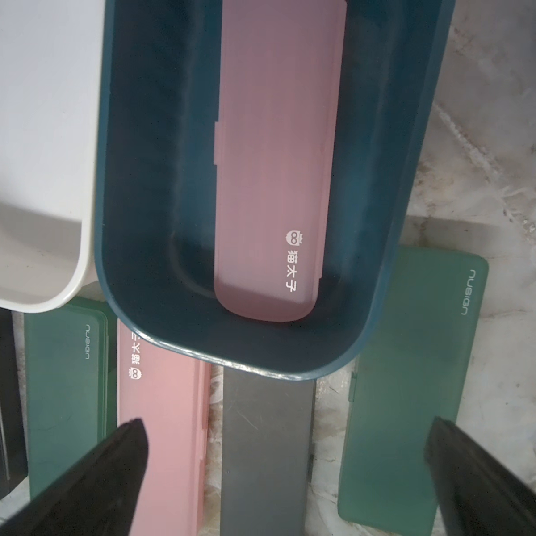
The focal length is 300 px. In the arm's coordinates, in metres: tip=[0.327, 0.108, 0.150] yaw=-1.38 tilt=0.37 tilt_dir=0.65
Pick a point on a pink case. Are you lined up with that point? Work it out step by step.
Pink case: pixel (273, 161)
Going straight down, the gripper lands at: (317, 326)
Error right in the picture ≈ -0.029 m
Error up in the picture ≈ 0.098 m
Picture right, in the arm's axes = (cos(yaw), sin(yaw)) = (cos(-1.38), sin(-1.38)) = (0.190, -0.982)
Picture up, in the arm's axes = (-sin(yaw), cos(yaw)) = (0.982, 0.190)
Move = error right × picture right + error up × picture up = -0.029 × (0.190, -0.982) + 0.098 × (0.982, 0.190) = (0.091, 0.047) m
Goal = tip + move = (0.327, 0.108) + (0.091, 0.047) = (0.418, 0.155) m
Length of the move = √(0.091² + 0.047²) = 0.102 m
Lined up (within 0.02 m)? 0.102 ≥ 0.02, so no
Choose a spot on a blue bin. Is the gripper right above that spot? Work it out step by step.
Blue bin: pixel (152, 161)
Going straight down, the gripper lands at: (317, 326)
Error right in the picture ≈ -0.108 m
Error up in the picture ≈ 0.099 m
Picture right, in the arm's axes = (cos(yaw), sin(yaw)) = (cos(-1.38), sin(-1.38)) = (0.190, -0.982)
Picture up, in the arm's axes = (-sin(yaw), cos(yaw)) = (0.982, 0.190)
Move = error right × picture right + error up × picture up = -0.108 × (0.190, -0.982) + 0.099 × (0.982, 0.190) = (0.077, 0.125) m
Goal = tip + move = (0.327, 0.108) + (0.077, 0.125) = (0.404, 0.233) m
Length of the move = √(0.077² + 0.125²) = 0.147 m
Lined up (within 0.02 m)? 0.147 ≥ 0.02, so no
